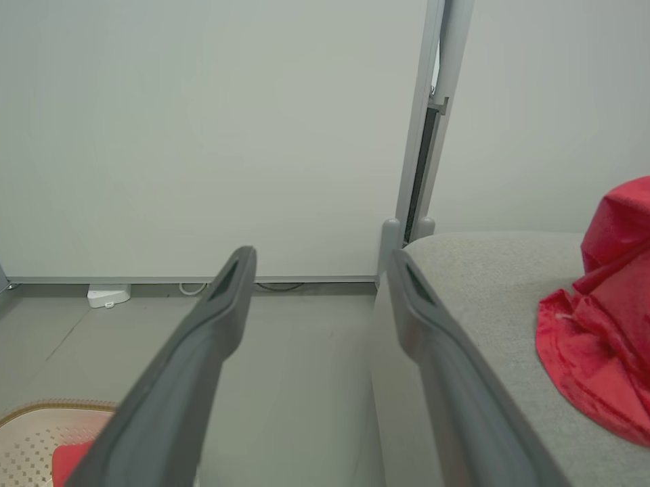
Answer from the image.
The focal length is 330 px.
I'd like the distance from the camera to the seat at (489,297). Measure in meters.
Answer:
Roughly 0.346 meters from the viewpoint.
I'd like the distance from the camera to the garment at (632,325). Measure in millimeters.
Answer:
Approximately 240 millimeters.
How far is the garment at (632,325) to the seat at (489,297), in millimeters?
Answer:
Roughly 122 millimeters in a straight line.
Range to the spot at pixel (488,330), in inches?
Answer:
12.2 inches.
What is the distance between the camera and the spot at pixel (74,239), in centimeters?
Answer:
That's 72.8 centimeters.
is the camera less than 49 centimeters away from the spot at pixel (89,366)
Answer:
no
